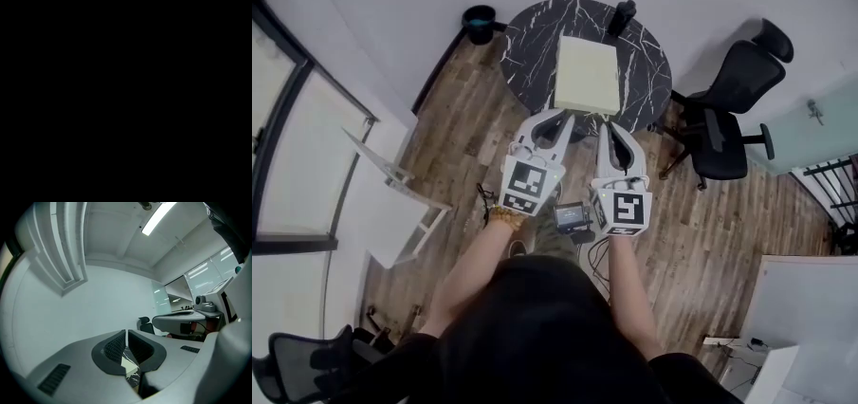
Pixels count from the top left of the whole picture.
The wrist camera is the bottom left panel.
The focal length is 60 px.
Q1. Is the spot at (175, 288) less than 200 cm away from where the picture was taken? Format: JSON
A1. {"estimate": false}

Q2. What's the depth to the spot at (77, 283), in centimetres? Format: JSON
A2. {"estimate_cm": 119.7}

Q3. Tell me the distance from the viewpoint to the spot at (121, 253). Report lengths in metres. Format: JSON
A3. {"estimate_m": 2.015}

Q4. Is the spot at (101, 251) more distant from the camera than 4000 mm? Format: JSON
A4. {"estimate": false}

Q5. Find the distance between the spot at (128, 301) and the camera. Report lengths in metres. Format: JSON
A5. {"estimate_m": 1.549}

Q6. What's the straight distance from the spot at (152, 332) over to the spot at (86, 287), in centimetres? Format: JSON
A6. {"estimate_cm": 194.8}

